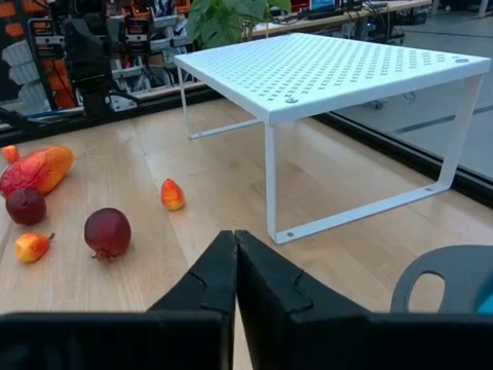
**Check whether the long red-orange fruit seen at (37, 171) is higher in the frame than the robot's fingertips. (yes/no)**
Yes.

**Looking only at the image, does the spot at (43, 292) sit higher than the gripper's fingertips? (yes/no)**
No.

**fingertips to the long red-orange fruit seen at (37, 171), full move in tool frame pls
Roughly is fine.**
Move 224 millimetres left, 77 millimetres down and 318 millimetres forward.

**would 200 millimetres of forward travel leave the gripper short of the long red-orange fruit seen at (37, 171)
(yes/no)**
Yes.

